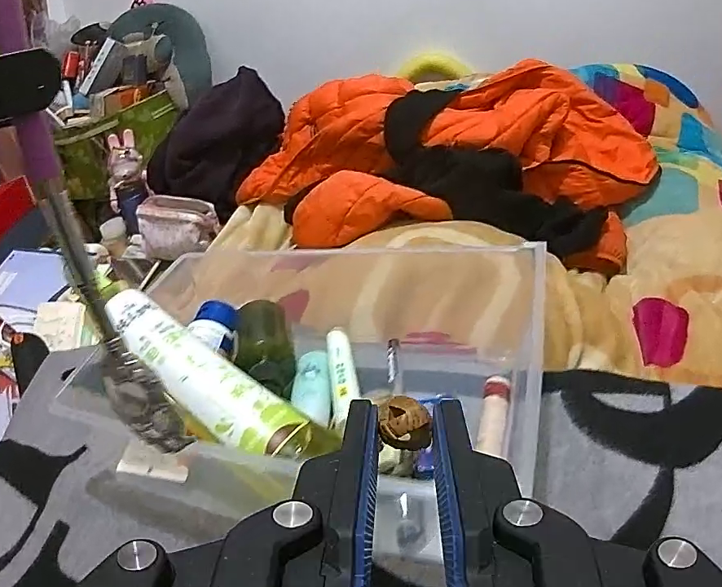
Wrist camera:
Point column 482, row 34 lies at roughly 152.4 centimeters from the camera.
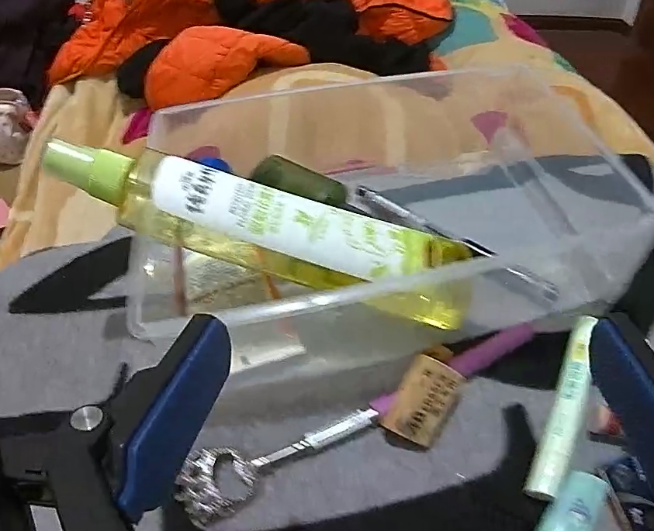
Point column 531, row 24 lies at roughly 190.1 centimeters from the camera.
